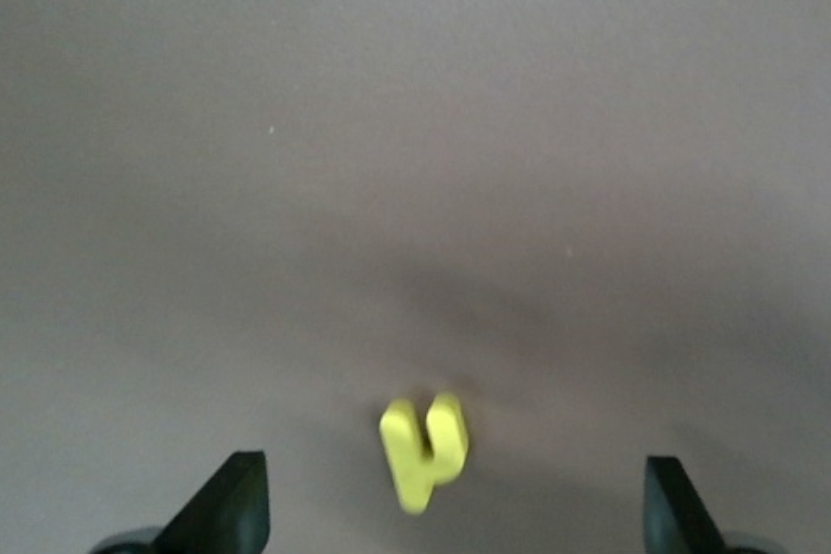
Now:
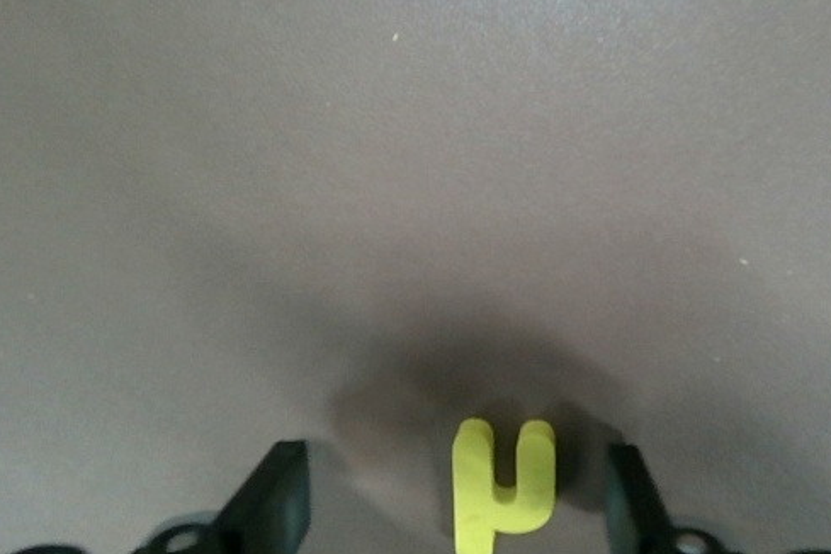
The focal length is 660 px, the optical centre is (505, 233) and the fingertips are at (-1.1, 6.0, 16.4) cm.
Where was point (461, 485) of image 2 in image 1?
[394, 450]
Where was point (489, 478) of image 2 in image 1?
[415, 444]
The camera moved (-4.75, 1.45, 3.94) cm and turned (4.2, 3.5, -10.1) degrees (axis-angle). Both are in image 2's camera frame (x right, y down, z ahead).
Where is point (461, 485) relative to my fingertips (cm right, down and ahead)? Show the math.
Same point in image 1: (394, 450)
Lens distortion: small
With the camera's turn undone = (394, 450) rotated by (-4.2, -3.5, 10.1) degrees = (306, 481)
Disparity in x = 306 - 461 = -155 px
Pixels from centre = 306 - 505 = -199 px
Depth = (focal length × move right - pixels from centre × move ahead) / disparity = (660 × (-4.75) - (-199) × 3.94) / (-155) = (-3135 - (-784.06)) / (-155) = -2350.94 / (-155) = 15.2 cm
Right of the camera = (x - centre x) × depth / focal length = (461 - 505) × 15.2 / 660 = -1.0 cm
Down from the camera = (y - centre y) × depth / focal length = (485 - 233) × 15.2 / 660 = 5.8 cm
Offset = (right, down, depth) - fingertips = (-1.0, 5.8, 15.2) - (-1.1, 6.0, 16.4) = (0.1, -0.2, -1.2) cm
Between the fingers? yes
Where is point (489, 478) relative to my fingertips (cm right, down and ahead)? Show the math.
Same point in image 1: (415, 444)
Lens distortion: small
With the camera's turn undone = (415, 444) rotated by (-4.2, -3.5, 10.1) degrees = (329, 478)
Disparity in x = 329 - 489 = -160 px
Pixels from centre = 329 - 505 = -176 px
Depth = (focal length × move right - pixels from centre × move ahead) / disparity = (660 × (-4.75) - (-176) × 3.94) / (-160) = (-3135 - (-693.44)) / (-160) = -2441.56 / (-160) = 15.3 cm
Right of the camera = (x - centre x) × depth / focal length = (489 - 505) × 15.3 / 660 = -0.4 cm
Down from the camera = (y - centre y) × depth / focal length = (478 - 233) × 15.3 / 660 = 5.7 cm
Offset = (right, down, depth) - fingertips = (-0.4, 5.7, 15.3) - (-1.1, 6.0, 16.4) = (0.7, -0.3, -1.1) cm
Between the fingers? yes
